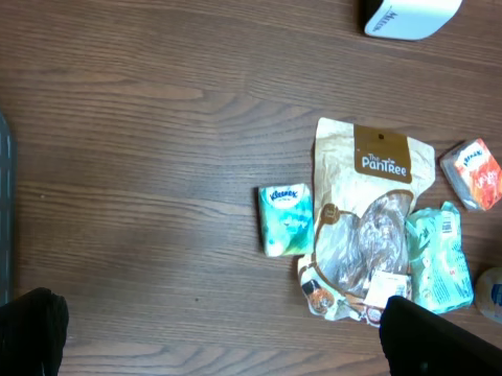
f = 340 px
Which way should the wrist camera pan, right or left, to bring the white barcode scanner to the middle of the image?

right

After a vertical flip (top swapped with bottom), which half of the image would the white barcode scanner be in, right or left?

right

